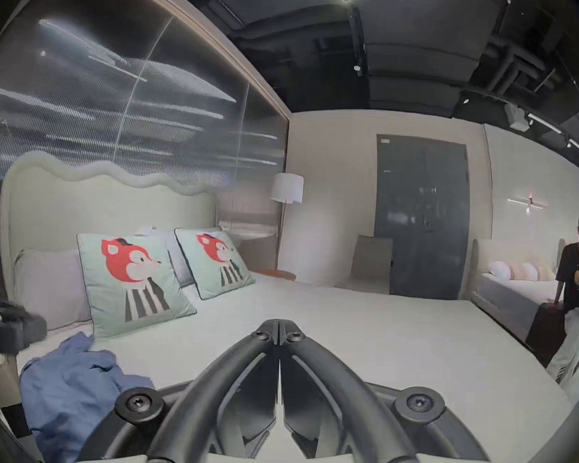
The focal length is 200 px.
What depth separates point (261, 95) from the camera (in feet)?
7.140

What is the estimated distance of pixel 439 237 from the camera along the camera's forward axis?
2258mm

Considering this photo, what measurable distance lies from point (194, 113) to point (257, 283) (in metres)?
1.372

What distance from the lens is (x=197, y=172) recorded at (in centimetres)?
141.0

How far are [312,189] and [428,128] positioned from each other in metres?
2.016

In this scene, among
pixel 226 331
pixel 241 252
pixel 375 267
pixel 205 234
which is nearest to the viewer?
pixel 226 331

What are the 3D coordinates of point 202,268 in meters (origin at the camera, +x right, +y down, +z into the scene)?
(-0.436, 0.182, 0.931)

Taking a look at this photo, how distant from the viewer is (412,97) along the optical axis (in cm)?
201.6

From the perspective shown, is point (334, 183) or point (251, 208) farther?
point (334, 183)

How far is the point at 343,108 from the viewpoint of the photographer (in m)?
2.695

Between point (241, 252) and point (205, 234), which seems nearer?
point (205, 234)

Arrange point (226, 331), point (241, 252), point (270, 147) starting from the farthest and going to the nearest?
point (270, 147)
point (241, 252)
point (226, 331)

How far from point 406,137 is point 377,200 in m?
1.068

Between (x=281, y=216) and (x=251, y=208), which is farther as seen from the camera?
(x=281, y=216)

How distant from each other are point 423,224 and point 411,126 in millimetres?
1449

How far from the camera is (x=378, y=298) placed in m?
1.058

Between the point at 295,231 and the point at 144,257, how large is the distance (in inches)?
95.13

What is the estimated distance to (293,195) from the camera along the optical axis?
7.192ft

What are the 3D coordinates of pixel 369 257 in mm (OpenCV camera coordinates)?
(770, 249, 1816)

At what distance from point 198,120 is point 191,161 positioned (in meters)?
0.354

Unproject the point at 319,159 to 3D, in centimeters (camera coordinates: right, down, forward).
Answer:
(44.6, -106.8, 284.9)

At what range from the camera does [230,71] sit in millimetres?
1562

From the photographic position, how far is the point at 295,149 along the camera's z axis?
2.982 m
